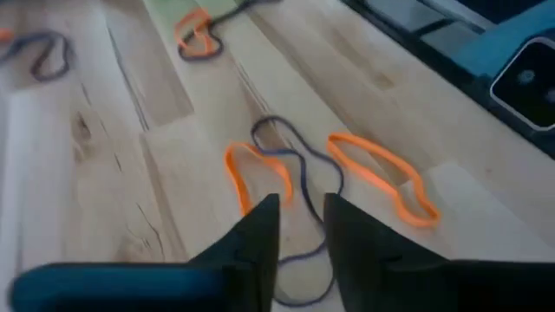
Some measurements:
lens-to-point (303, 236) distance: 15.2 cm
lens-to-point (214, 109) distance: 21.0 cm
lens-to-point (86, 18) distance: 29.8 cm
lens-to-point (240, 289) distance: 4.1 cm
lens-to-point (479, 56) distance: 22.7 cm
